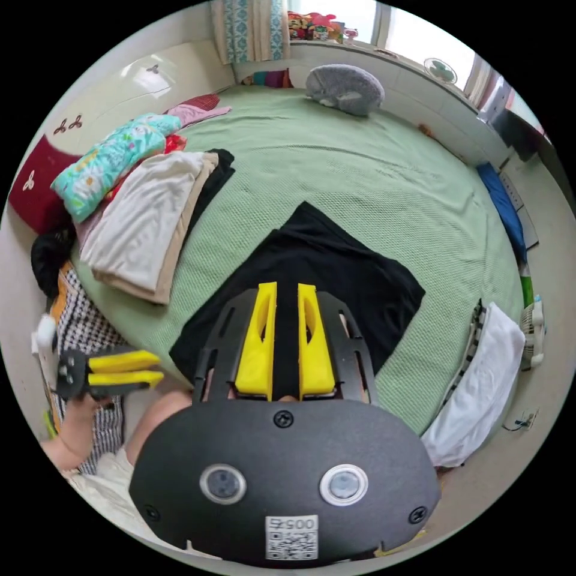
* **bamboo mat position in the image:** Not visible.
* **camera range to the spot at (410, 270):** 30 centimeters.
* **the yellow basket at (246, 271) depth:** Not in this picture.
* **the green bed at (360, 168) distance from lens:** 39 centimeters.
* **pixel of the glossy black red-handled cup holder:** Not in frame.
